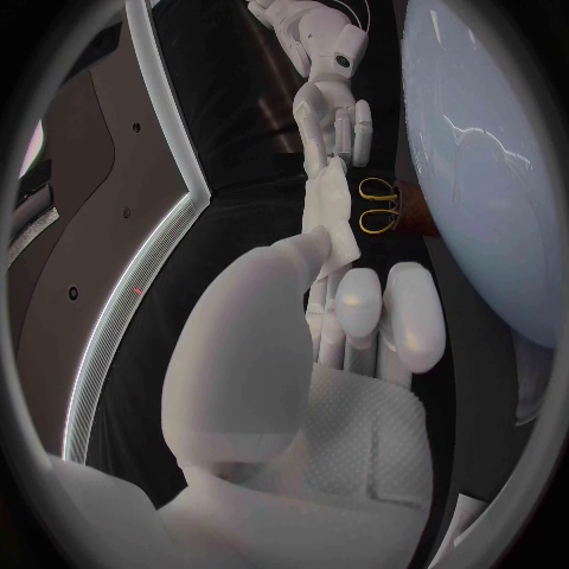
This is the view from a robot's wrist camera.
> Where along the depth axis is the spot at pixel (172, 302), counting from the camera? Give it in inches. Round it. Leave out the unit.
35
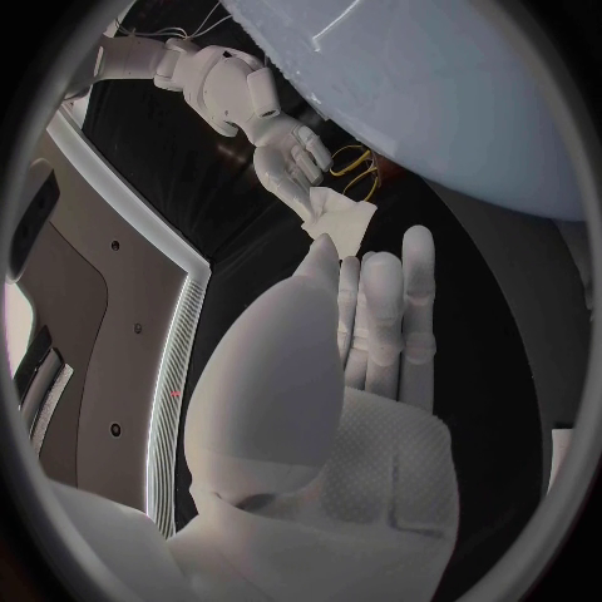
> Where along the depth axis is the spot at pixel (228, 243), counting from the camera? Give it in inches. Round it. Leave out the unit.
58
